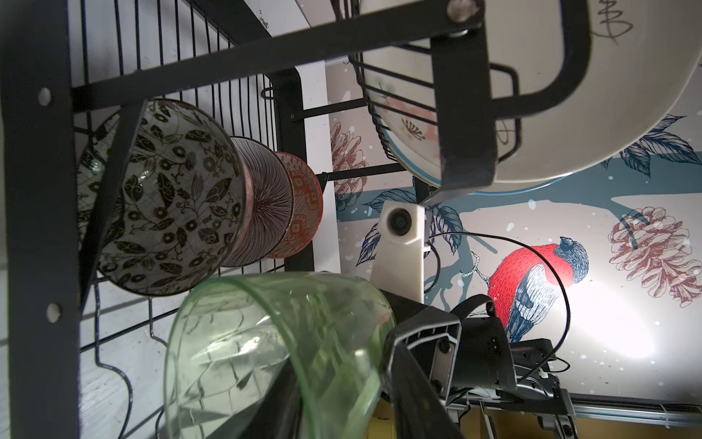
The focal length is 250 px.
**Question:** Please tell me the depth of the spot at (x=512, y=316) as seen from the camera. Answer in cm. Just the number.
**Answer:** 68.6

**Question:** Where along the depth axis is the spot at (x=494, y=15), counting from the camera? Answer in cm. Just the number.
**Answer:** 17.2

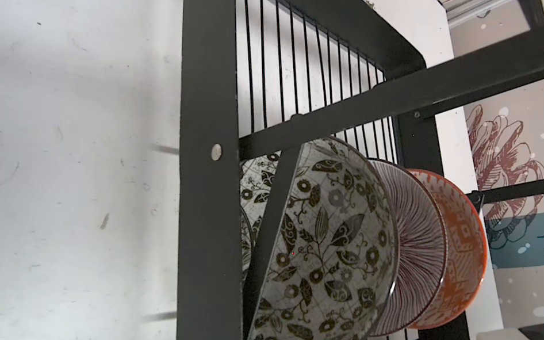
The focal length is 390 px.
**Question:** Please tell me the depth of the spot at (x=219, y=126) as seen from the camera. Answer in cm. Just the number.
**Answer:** 19.9

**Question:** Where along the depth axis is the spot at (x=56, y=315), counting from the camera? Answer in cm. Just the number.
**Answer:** 18.9

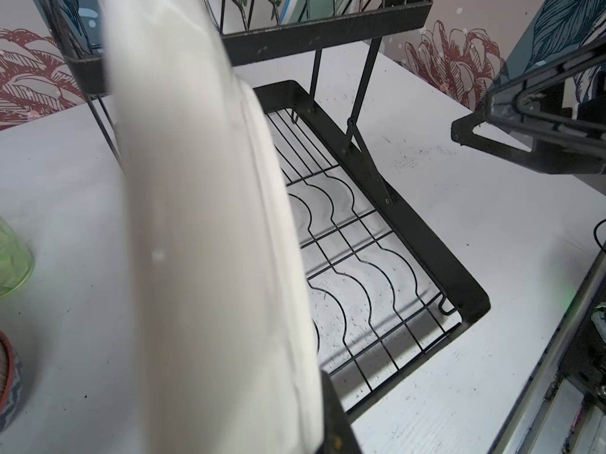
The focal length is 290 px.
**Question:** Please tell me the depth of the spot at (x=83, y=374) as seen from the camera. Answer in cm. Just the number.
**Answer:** 27.9

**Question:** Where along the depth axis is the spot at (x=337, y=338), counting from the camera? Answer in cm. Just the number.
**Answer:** 32.4

